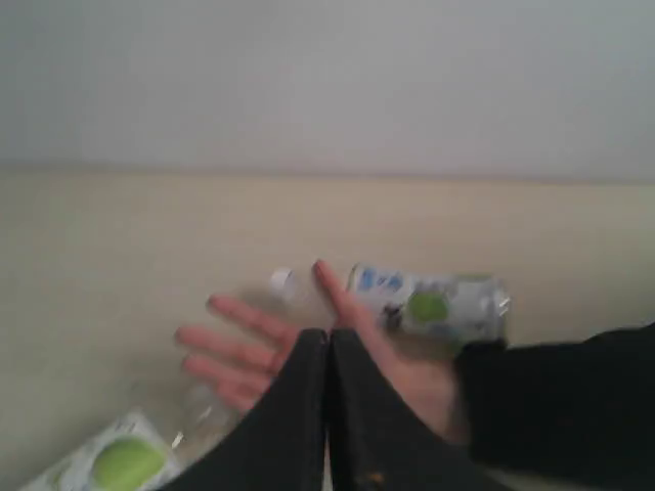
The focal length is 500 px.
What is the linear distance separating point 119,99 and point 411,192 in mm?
421

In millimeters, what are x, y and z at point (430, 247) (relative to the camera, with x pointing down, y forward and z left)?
(26, 600, -124)

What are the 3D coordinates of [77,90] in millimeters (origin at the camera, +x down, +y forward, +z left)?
(-185, 698, 341)

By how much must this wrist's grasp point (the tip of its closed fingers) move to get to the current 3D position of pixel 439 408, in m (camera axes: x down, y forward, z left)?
(0.091, 0.226, -0.076)

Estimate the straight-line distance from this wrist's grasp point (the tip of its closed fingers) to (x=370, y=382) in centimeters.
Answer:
3.0

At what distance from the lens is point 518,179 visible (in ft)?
2.23

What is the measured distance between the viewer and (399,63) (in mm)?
584

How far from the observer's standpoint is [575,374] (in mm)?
323

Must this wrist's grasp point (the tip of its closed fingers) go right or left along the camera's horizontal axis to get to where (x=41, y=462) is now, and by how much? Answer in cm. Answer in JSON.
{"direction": "left", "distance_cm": 24.6}

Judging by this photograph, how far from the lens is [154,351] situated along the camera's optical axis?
0.52m

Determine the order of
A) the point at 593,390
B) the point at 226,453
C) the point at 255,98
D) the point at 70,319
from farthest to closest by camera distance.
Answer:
the point at 255,98, the point at 70,319, the point at 593,390, the point at 226,453

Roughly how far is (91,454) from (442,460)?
37.1 cm

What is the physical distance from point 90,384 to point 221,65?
38.9 cm

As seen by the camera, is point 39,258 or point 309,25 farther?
point 39,258

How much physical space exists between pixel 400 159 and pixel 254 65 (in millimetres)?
228

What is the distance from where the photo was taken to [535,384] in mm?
328

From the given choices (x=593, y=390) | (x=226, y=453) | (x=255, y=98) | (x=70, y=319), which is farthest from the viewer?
(x=255, y=98)

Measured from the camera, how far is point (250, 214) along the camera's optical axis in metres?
0.69

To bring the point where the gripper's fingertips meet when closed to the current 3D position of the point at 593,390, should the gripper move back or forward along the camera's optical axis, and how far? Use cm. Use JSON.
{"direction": "forward", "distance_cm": 19.3}

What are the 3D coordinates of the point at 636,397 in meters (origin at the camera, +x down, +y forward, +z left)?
(0.102, 0.301, -0.183)

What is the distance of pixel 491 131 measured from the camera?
0.64 m

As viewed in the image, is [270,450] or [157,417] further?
[157,417]

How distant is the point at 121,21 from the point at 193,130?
0.533ft

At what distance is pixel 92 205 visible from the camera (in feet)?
2.42

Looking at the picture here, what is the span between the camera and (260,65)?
0.62 meters

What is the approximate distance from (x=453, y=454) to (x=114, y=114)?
74.4cm

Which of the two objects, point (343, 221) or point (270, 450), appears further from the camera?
point (343, 221)
